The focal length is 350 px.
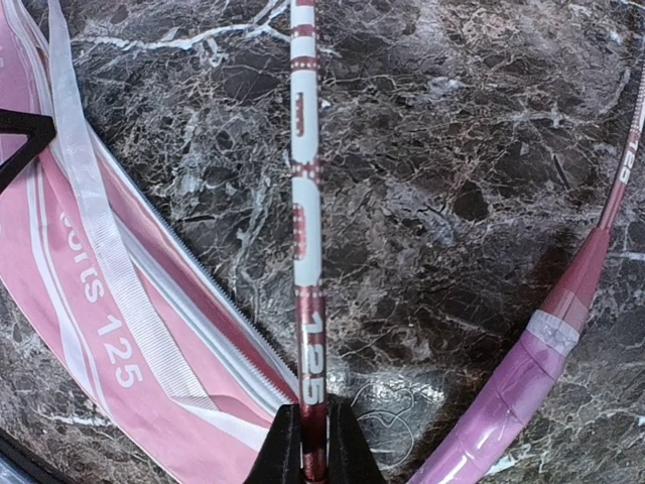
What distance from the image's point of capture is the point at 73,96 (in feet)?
0.588

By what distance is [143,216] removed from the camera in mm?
168

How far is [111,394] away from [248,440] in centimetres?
9.2

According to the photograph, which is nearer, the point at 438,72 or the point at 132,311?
the point at 438,72

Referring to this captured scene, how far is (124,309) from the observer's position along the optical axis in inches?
6.53

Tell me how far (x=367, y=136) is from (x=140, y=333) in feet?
0.495

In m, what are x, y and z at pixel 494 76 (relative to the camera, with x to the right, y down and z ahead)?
(0.085, -0.078, 0.133)

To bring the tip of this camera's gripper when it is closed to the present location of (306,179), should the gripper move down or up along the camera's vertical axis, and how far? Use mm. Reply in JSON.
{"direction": "up", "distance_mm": 65}

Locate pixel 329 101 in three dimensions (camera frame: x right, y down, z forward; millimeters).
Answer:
(7, -65, 150)

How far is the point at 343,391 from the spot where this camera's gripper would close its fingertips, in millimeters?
62

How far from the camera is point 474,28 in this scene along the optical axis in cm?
13.4

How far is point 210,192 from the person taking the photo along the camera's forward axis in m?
0.162

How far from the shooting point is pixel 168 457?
16.6 centimetres

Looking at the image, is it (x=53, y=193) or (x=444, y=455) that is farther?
(x=53, y=193)

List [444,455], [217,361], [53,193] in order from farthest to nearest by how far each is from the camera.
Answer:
[53,193]
[217,361]
[444,455]

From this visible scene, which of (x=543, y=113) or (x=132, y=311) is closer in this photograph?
(x=543, y=113)

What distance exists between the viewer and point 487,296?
0.450 feet

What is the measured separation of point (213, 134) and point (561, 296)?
0.570ft

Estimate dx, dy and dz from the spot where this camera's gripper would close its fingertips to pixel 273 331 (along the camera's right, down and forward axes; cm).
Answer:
(-1.9, -1.1, 6.4)

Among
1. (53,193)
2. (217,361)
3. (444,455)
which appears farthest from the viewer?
(53,193)

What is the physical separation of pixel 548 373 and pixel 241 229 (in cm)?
14.8

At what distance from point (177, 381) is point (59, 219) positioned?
12.5 cm

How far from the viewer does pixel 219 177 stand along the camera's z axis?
161 millimetres

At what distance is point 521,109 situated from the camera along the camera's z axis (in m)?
0.131

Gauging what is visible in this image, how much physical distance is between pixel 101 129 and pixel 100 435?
8.16 inches

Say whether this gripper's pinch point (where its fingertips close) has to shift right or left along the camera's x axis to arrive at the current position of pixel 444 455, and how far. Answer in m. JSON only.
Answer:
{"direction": "right", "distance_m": 0.057}

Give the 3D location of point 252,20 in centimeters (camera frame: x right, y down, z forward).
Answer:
(-3.2, -11.8, 15.6)
